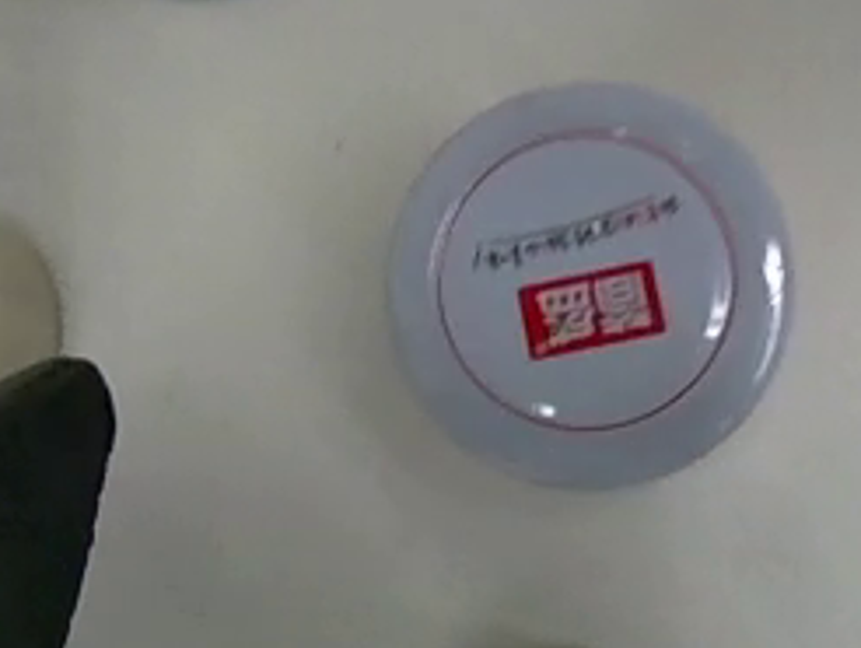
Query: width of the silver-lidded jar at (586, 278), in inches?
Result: Somewhere near 2.4 inches.
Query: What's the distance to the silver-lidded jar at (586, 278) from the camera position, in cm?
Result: The silver-lidded jar at (586, 278) sits about 20.6 centimetres away.
